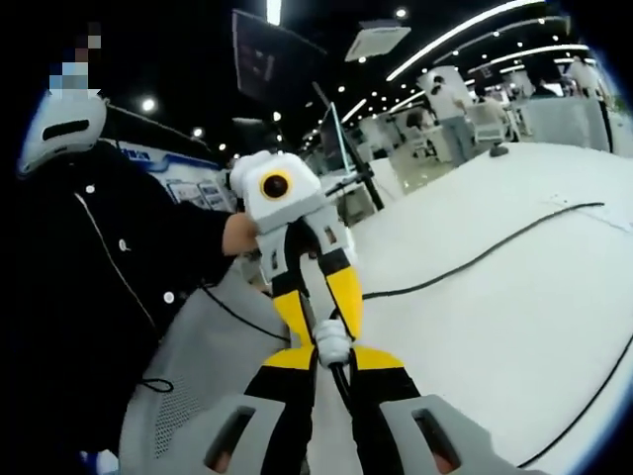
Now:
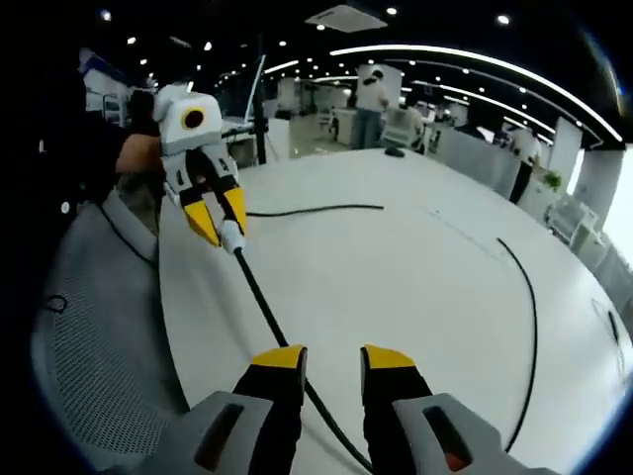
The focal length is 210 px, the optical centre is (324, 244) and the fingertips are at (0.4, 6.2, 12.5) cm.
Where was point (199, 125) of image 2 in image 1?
[286, 192]
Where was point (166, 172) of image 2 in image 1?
[262, 254]
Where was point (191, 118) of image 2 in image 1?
[271, 186]
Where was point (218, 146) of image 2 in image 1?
[322, 212]
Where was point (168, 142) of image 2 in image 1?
[257, 219]
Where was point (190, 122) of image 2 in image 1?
[272, 191]
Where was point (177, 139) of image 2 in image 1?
[267, 213]
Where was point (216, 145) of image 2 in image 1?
[319, 211]
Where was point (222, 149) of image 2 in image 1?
[328, 213]
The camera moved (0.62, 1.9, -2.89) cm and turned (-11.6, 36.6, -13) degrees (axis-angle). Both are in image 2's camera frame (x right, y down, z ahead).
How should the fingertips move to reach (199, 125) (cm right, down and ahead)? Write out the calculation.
Same point in image 1: (286, 192)
Lens distortion: too large to triangulate
Depth: about 17.4 cm
Right of the camera: about -13.8 cm
Down from the camera: about -13.3 cm
Offset = (right, down, depth) - fingertips = (-13.8, -13.3, 17.4) - (0.4, 6.2, 12.5) = (-14.2, -19.5, 4.9) cm
If I closed now, would that point be between the fingertips? no
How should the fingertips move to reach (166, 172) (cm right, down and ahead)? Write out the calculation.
Same point in image 1: (262, 254)
Lens distortion: too large to triangulate
Depth: about 17.3 cm
Right of the camera: about -17.4 cm
Down from the camera: about -8.0 cm
Offset = (right, down, depth) - fingertips = (-17.4, -8.0, 17.3) - (0.4, 6.2, 12.5) = (-17.8, -14.2, 4.8) cm
If I closed now, would that point be between the fingertips? no
